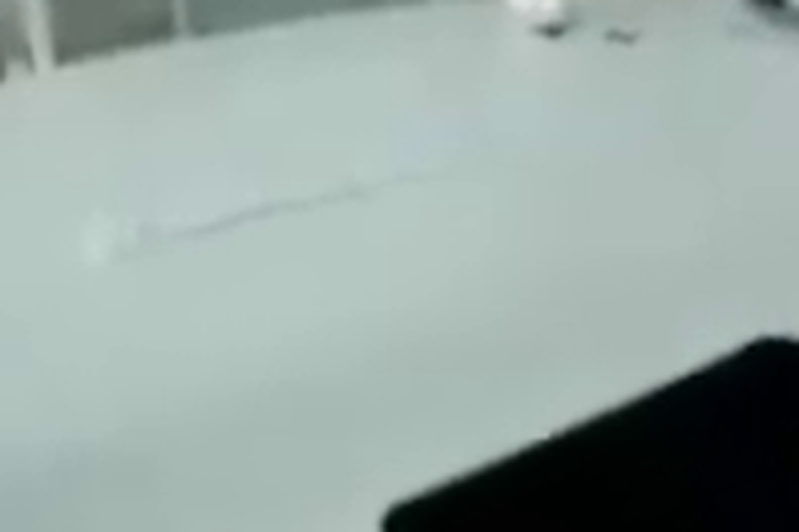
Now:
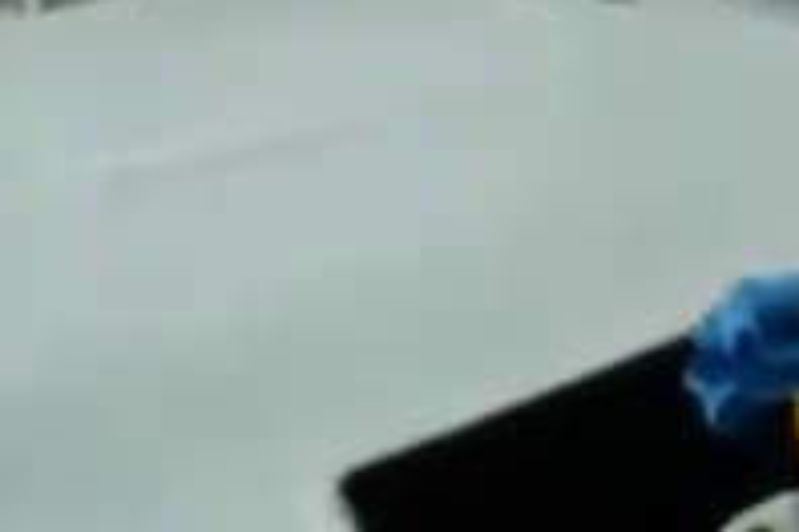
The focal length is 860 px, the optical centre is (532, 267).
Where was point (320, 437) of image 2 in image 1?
[355, 478]
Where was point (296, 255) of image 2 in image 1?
[325, 304]
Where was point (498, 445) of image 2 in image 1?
[528, 477]
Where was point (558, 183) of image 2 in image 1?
[574, 225]
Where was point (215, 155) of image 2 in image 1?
[240, 208]
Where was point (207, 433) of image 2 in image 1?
[250, 475]
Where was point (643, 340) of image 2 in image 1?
[662, 373]
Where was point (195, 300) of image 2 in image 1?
[230, 349]
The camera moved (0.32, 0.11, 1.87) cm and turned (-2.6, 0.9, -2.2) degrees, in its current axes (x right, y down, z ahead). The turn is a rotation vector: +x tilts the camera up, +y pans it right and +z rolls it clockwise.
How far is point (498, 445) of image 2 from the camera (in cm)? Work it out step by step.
Match in image 1: (528, 477)
Lens distortion: small
Corrected for the turn = (528, 477) rotated by (2.6, -0.9, 2.2) degrees = (507, 436)
Shift in x = 507 − 498 = 9 px, too small to triangulate
Depth by eye ≈ 31.5 cm
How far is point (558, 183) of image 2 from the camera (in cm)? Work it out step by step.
Match in image 1: (574, 225)
Lens distortion: small
Corrected for the turn = (574, 225) rotated by (2.6, -0.9, 2.2) degrees = (563, 187)
Shift in x = 563 − 558 = 5 px, too small to triangulate
Depth by eye ≈ 52.6 cm
